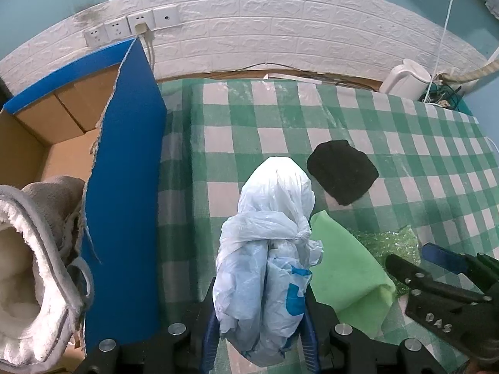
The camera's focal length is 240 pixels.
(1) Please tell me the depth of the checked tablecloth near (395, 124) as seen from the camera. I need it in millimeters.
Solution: Close to 287 mm.
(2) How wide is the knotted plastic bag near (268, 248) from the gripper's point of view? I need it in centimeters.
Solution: Maybe 4.0 cm.
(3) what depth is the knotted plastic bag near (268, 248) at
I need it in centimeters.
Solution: Around 9.2 cm.
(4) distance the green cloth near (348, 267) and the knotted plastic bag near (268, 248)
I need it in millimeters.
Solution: I get 125 mm.
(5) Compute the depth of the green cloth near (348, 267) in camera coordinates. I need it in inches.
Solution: I'd estimate 7.5 in.
